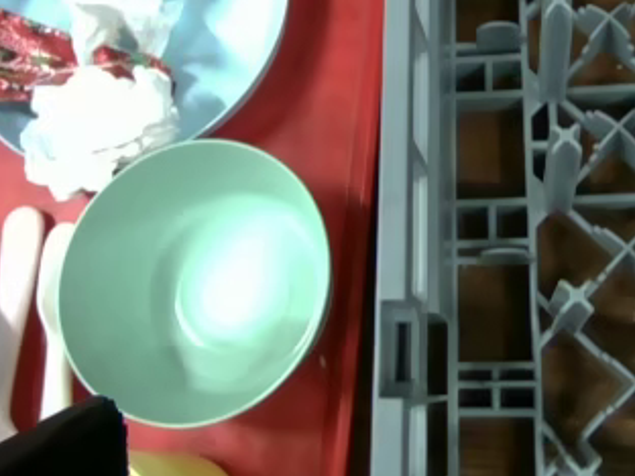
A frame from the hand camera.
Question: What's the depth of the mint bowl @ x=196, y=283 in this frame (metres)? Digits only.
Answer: 0.336

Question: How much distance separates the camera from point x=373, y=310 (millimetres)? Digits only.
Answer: 309

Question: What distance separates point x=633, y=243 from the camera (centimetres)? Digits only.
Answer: 25.3

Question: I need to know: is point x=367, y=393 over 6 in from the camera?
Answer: Yes

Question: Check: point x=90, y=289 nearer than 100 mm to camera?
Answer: No

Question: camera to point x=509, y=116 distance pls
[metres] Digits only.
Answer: 0.304

